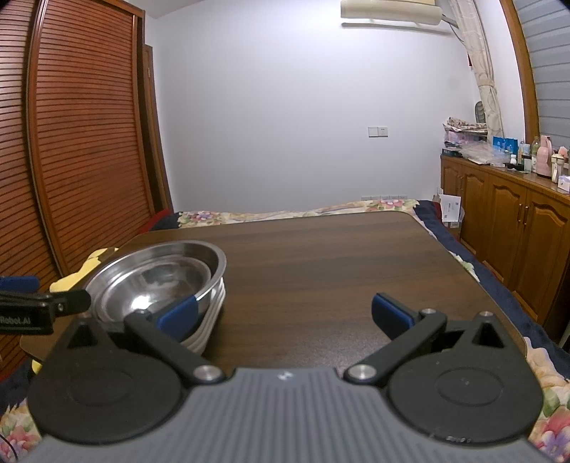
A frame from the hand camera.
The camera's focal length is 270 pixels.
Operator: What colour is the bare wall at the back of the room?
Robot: White
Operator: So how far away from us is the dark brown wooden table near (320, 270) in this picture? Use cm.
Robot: Maybe 37.7 centimetres.
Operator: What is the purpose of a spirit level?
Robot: A spirit level is used to check whether a surface is horizontal or vertical.
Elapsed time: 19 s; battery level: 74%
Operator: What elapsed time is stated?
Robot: The stated elapsed time is 19 seconds.
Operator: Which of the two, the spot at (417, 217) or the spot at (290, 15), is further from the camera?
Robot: It would be the spot at (290, 15).
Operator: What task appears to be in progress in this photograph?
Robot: The gripper appears to be handling or approaching the metal bowls on the brown surface.
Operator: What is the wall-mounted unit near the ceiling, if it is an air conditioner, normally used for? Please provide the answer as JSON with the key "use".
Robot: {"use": "cooling the air in a room"}
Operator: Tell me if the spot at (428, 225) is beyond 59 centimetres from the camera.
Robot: Yep
